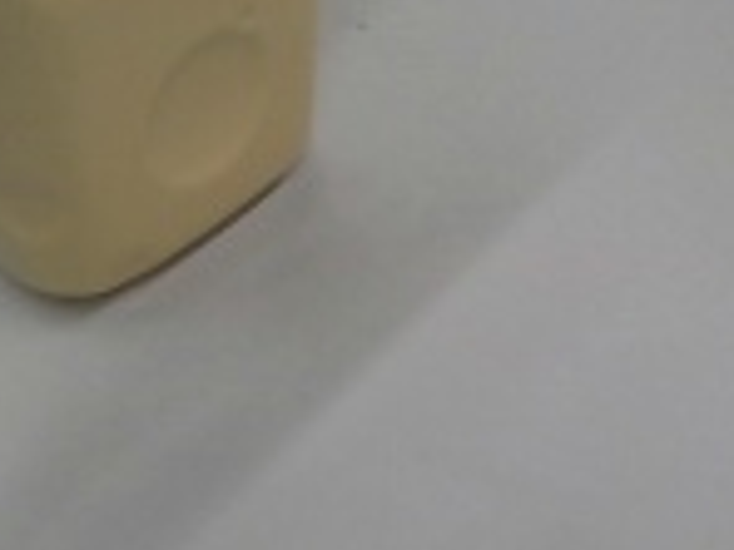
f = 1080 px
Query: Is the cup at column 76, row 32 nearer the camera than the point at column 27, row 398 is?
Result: yes
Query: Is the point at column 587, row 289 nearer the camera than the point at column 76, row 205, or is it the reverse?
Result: point at column 76, row 205
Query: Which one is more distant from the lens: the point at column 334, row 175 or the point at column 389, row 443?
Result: point at column 334, row 175
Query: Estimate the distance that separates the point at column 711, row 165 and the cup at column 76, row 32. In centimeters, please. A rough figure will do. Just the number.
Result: 16
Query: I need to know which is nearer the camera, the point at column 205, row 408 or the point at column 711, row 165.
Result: point at column 205, row 408
